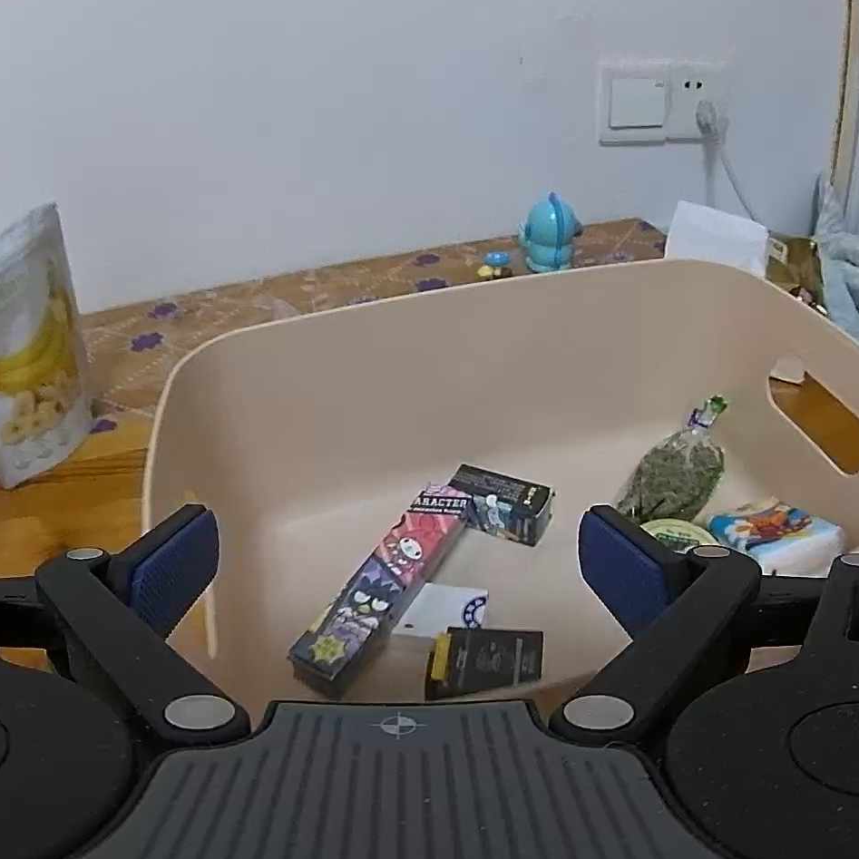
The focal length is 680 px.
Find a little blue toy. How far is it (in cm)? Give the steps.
Location: (549, 232)
Edges: (521, 226), (574, 240)
Apparent size = √((574 - 521)² + (240 - 226)²) = 55 px
True size ≈ 4.9 cm
Depth = focal length · true size / apparent size = 680 · 4.9 / 55 = 60.6 cm
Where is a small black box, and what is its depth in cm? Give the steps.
Location: (507, 502)
Edges: (490, 533), (505, 476)
Apparent size = √((505 - 490)² + (533 - 476)²) = 59 px
True size ≈ 3.1 cm
Depth = focal length · true size / apparent size = 680 · 3.1 / 59 = 35.7 cm
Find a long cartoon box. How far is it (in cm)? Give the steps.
Location: (379, 590)
Edges: (360, 566), (408, 606)
Apparent size = √((408 - 360)² + (606 - 566)²) = 62 px
True size ≈ 2.7 cm
Depth = focal length · true size / apparent size = 680 · 2.7 / 62 = 29.6 cm
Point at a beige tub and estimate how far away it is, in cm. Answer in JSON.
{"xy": [310, 385], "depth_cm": 32.6}
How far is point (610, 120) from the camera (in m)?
0.65
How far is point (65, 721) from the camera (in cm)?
5.5
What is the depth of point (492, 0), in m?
0.56
